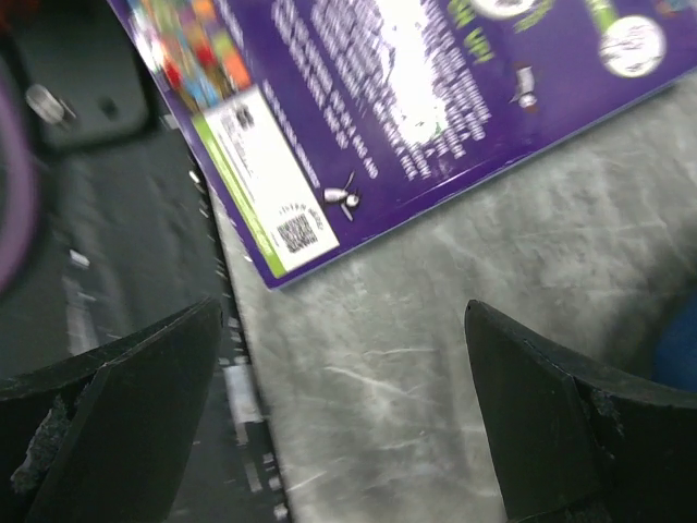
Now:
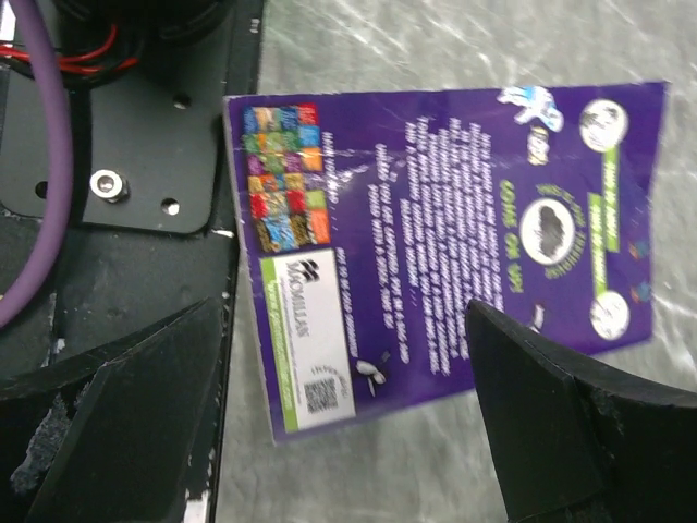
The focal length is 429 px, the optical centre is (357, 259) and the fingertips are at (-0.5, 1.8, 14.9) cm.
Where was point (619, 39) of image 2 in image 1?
out of view
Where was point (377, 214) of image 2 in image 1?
[288, 33]
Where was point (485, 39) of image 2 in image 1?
out of view
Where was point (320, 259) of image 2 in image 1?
[249, 103]
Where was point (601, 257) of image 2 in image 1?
out of view
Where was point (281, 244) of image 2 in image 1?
[206, 102]
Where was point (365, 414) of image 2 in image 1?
[349, 240]
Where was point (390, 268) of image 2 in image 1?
[323, 84]
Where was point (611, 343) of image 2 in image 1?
[645, 80]
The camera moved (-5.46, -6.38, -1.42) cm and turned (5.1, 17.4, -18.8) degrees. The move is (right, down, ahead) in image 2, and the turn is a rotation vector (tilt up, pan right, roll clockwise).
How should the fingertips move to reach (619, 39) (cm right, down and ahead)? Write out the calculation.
Same point in image 1: out of view, so can't triangulate
Estimated depth ≈ 23.7 cm
Right of the camera ≈ 14.7 cm
Down from the camera ≈ -12.3 cm
From the fingertips = (right, down, depth) - fingertips = (14.7, -12.3, 23.7) - (-0.5, 1.8, 14.9) = (15.2, -14.1, 8.8) cm
Is that point where the fingertips would close? no
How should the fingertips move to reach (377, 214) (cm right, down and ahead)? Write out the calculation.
Same point in image 1: (288, 33)
Lens distortion: small
With the camera's turn undone = (288, 33) rotated by (-5.1, -17.4, 18.8) degrees = (228, 34)
Disparity in y = 34 - 214 = -180 px
Pixels from centre = 34 - 259 = -225 px
Depth = (focal length * move down - pixels from centre * move ahead) / disparity = (429 * (-6.38) - (-225) * (-1.42)) / (-180) = (-2737.02 - 319.5) / (-180) = -3056.52 / (-180) = 17.0 cm
Right of the camera = (x - centre x) * depth / focal length = (377 - 357) * 17.0 / 429 = 0.8 cm
Down from the camera = (y - centre y) * depth / focal length = (214 - 259) * 17.0 / 429 = -1.8 cm
From the fingertips = (right, down, depth) - fingertips = (0.8, -1.8, 17.0) - (-0.5, 1.8, 14.9) = (1.3, -3.6, 2.1) cm
Is that point where the fingertips would close? no
